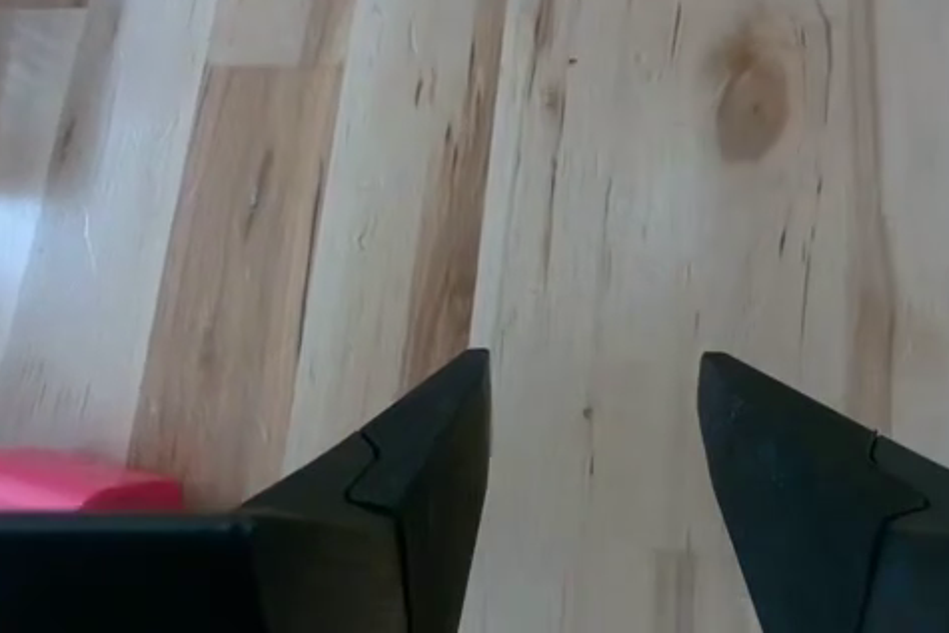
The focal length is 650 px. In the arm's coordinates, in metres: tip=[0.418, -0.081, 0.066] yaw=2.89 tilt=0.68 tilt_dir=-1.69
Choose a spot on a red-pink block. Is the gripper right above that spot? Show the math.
Red-pink block: at (44, 484)
Spot straight below the gripper: (597, 421)
Offset right in the image ≈ -0.120 m
Offset up in the image ≈ -0.015 m
Image right, in the arm's axes = (cos(yaw), sin(yaw)) = (cos(2.89), sin(2.89)) = (-0.969, 0.249)
Image up, in the arm's axes = (-sin(yaw), cos(yaw)) = (-0.249, -0.969)
Move = offset right × image right + offset up × image up = -0.120 × (-0.969, 0.249) + (-0.015) × (-0.249, -0.969) = (0.120, -0.015) m
Goal = tip + move = (0.418, -0.081) + (0.120, -0.015) = (0.538, -0.096) m
Length of the move = √(0.120² + (-0.015)²) = 0.121 m
Lined up (within 0.02 m)? 0.121 ≥ 0.02, so no
